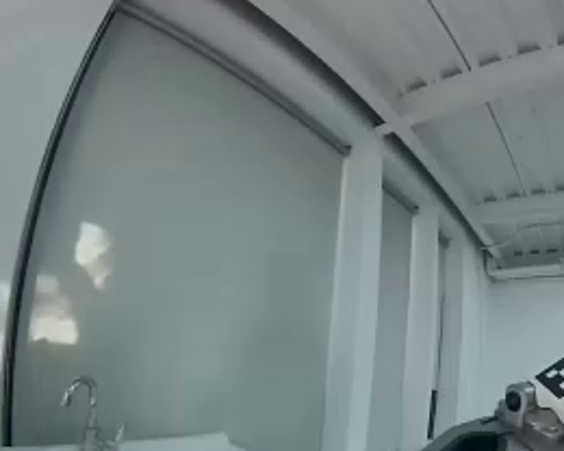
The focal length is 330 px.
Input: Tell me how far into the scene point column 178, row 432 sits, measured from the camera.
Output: Somewhere near 102.6 cm.
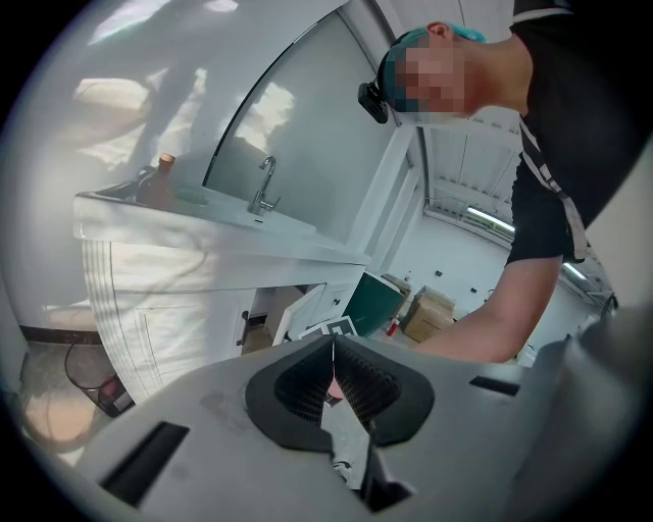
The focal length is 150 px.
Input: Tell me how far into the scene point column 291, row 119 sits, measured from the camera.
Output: Somewhere near 72.7 cm.
